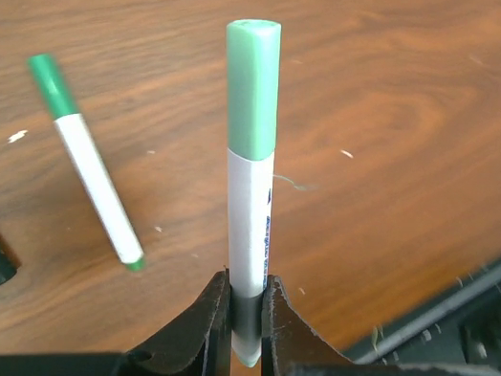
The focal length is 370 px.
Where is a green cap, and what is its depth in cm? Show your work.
Location: (253, 39)
Endpoints: (253, 20), (253, 160)
Size in the image = 160 - 20 = 140 px
Real size: about 3.2 cm
Depth = focal length * real size / size in the image = 370 * 3.2 / 140 = 8.5 cm
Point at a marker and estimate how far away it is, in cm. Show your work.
Location: (70, 123)
Endpoints: (38, 54), (137, 269)
Size in the image = sqrt((137 - 38)^2 + (269 - 54)^2) = 237 px
Real size: about 12.4 cm
Depth = focal length * real size / size in the image = 370 * 12.4 / 237 = 19.4 cm
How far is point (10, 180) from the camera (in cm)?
19.2
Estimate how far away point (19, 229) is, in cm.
19.8
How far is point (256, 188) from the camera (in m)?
0.10
